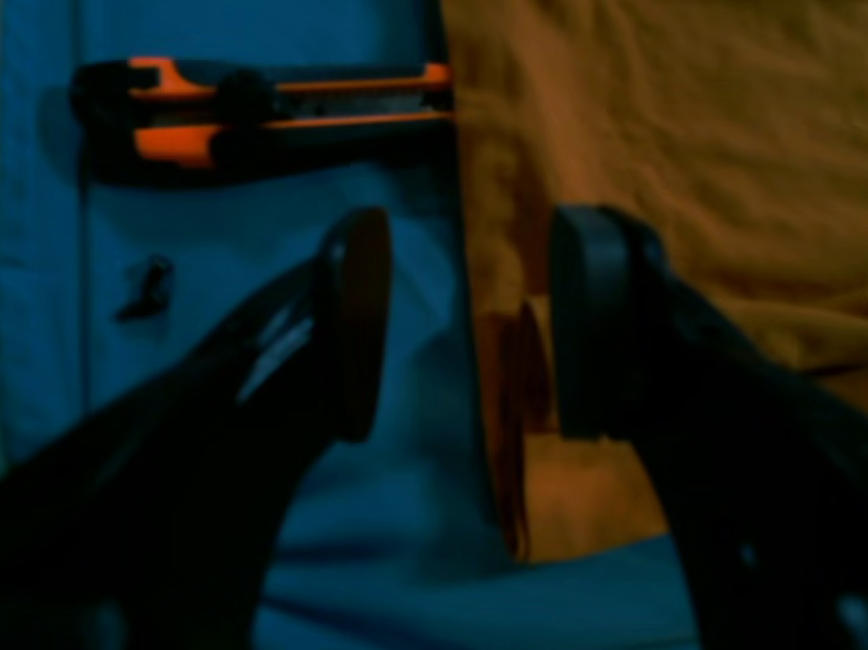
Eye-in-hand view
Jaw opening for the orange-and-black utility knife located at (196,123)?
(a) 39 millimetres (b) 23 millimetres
(a)
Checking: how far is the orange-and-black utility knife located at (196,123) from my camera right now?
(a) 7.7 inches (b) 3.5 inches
(a)
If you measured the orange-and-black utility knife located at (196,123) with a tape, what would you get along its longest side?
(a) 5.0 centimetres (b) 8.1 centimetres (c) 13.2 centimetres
(c)
